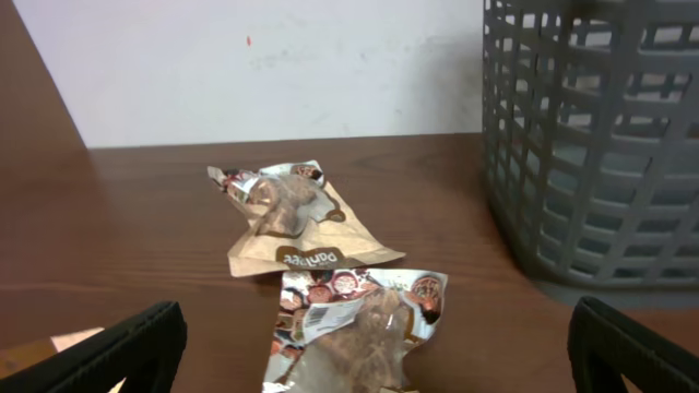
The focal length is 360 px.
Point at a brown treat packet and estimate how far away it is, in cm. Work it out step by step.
Position in the image: (363, 311)
Edges: (275, 330), (434, 330)
Span in pixels = 434 - 275 = 159 px
Actual span: about 12.1 cm
Distance from the camera = focal length * actual span / span in pixels = 360 * 12.1 / 159 = 27.4 cm
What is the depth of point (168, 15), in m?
0.54
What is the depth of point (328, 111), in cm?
60.3
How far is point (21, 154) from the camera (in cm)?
55.8
